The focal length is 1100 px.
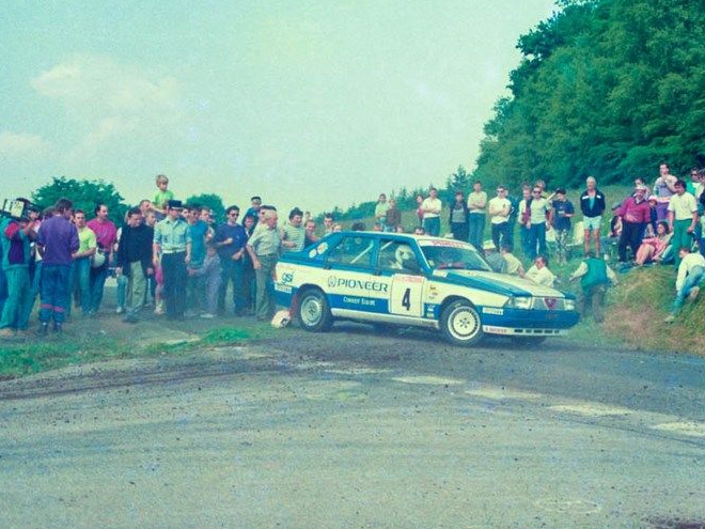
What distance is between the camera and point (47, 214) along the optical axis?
1879 cm

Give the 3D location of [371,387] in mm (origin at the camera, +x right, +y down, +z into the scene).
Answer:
(216, 1409, 12681)

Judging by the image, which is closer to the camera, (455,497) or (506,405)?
(455,497)

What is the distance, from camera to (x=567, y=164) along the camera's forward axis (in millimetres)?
60905

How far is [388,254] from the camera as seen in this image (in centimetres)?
1801

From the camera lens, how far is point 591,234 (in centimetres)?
2318

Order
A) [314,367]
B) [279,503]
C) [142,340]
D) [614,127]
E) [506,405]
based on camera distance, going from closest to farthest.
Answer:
[279,503] < [506,405] < [314,367] < [142,340] < [614,127]

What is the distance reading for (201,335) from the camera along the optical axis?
18221 mm

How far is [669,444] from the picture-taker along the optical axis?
998 cm

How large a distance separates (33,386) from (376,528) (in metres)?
7.17

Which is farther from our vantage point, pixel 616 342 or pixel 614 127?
pixel 614 127

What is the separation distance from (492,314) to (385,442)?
7046 mm

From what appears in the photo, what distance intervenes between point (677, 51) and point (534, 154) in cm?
1926

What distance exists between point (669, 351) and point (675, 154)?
29535mm

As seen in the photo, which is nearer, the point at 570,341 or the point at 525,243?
the point at 570,341

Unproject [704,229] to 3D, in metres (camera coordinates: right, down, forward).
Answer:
(6.47, -0.65, 20.08)

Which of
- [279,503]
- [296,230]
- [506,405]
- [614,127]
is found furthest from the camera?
[614,127]

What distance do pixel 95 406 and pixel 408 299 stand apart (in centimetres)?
695

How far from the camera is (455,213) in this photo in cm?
2586

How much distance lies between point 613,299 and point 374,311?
5.42m

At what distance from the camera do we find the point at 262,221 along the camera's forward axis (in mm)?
21206

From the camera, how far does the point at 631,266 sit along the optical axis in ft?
71.9

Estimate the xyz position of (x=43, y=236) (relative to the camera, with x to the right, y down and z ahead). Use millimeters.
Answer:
(-4965, -448, 17915)
